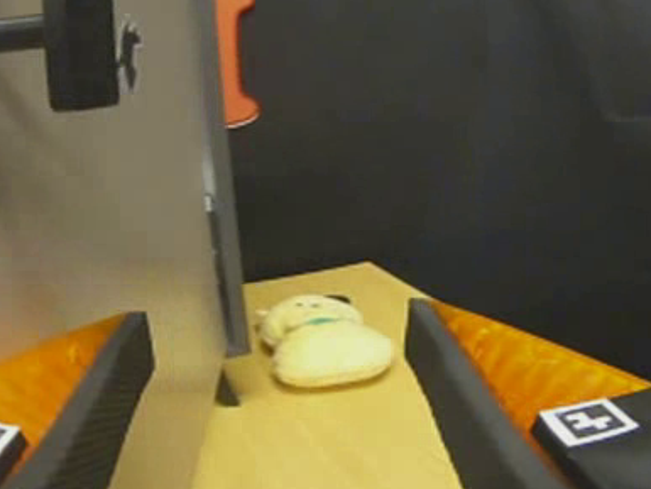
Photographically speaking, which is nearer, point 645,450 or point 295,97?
point 645,450

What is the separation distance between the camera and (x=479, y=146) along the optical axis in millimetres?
1205

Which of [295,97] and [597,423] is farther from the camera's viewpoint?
[295,97]

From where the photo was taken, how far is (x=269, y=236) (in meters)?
1.094

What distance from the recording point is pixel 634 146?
96.5 centimetres

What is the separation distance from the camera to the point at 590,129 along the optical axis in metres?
1.033

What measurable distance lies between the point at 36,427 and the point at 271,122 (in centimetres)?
97.1

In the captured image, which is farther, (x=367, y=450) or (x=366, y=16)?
(x=366, y=16)

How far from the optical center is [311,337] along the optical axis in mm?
690

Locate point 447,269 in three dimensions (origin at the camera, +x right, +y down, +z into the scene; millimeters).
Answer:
(283, 75, 1277)

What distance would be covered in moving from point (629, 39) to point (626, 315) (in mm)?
647

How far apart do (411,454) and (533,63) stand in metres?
0.955

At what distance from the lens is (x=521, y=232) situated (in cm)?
121.9

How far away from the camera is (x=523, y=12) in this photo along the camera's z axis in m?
1.065

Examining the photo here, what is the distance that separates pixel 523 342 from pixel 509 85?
3.712 feet

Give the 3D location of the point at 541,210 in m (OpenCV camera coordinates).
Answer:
(0.482, -0.067, 1.171)

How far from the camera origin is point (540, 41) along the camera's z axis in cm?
106.9
